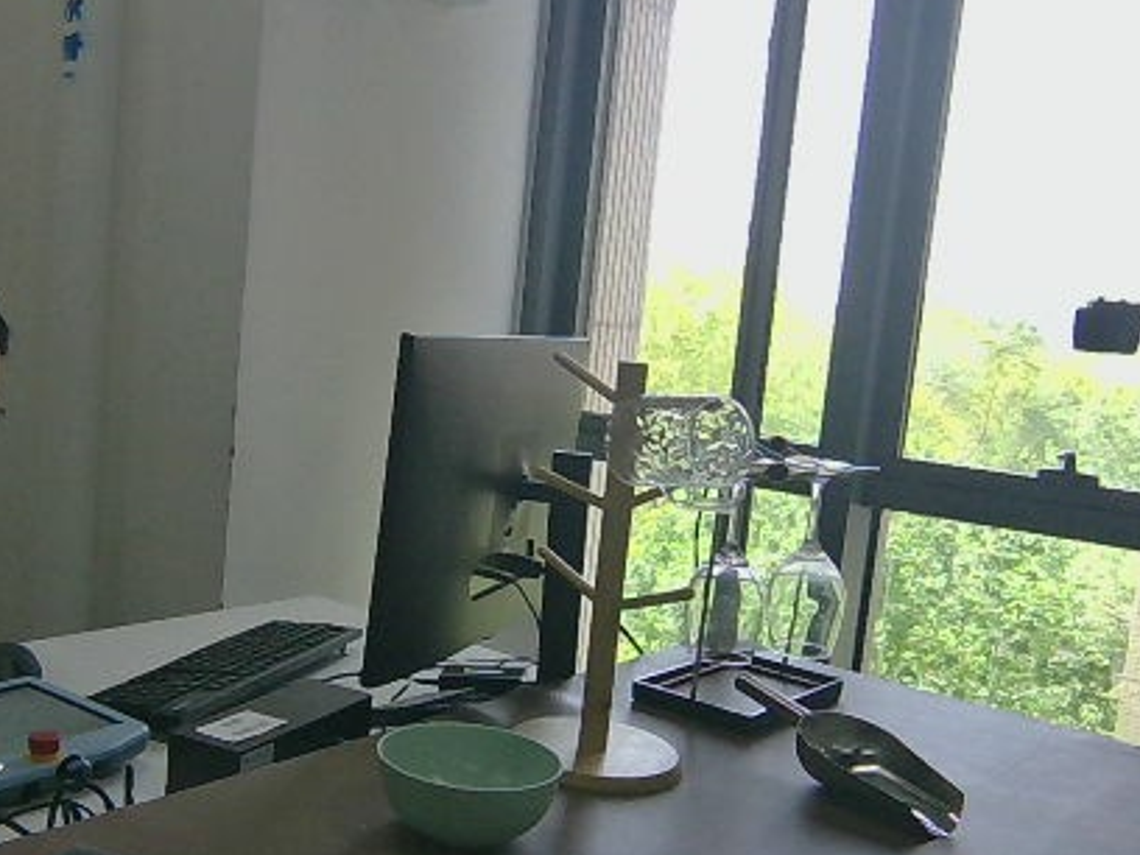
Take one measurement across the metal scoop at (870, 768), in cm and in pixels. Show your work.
Physical size ~ 23.3 cm
Opposite edges: (735, 679), (956, 826)
Size in the image = sqrt((956 - 735)**2 + (826 - 679)**2) = 265 px
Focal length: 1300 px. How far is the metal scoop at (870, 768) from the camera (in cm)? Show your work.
Distance from the camera = focal length * physical size / size in the image = 1300 * 23.3 / 265 = 114.3 cm
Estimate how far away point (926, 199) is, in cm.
268.4
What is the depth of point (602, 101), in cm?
314.6
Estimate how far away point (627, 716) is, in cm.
122.4
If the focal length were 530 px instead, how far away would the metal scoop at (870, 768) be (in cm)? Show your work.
Distance from the camera = focal length * physical size / size in the image = 530 * 23.3 / 265 = 46.6 cm
